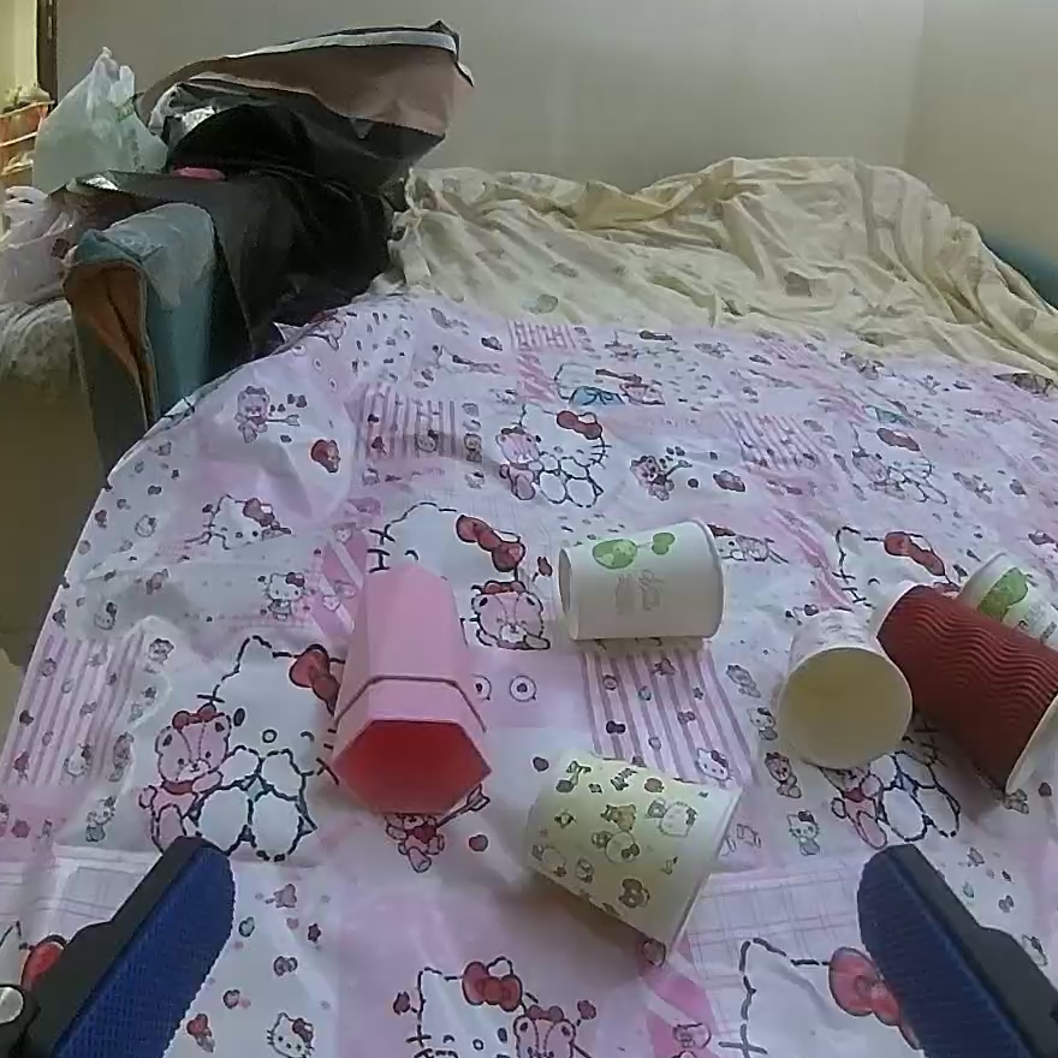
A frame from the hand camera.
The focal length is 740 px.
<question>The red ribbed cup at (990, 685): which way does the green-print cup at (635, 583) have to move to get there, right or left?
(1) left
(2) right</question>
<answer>2</answer>
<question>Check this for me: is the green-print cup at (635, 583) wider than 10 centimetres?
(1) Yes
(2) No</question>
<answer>2</answer>
